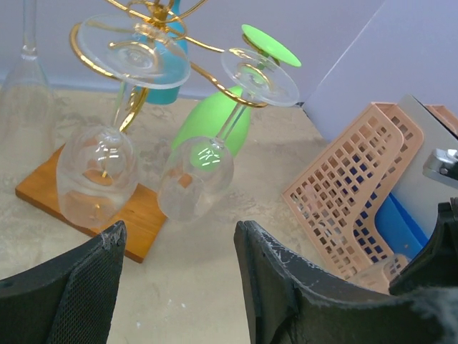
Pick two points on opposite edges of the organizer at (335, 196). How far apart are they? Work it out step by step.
True size: about 27.8 cm
Opposite edges: (315, 245), (422, 138)
Apparent size = sqrt((422 - 315)^2 + (245 - 138)^2) = 151 px
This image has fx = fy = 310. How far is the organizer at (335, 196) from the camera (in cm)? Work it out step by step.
Distance = focal length * true size / apparent size = 310 * 27.8 / 151 = 57.1 cm
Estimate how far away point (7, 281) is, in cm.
8.2
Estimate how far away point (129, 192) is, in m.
0.276
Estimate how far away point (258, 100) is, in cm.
23.2
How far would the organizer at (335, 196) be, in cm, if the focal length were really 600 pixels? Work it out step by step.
Distance = focal length * true size / apparent size = 600 * 27.8 / 151 = 110.5 cm
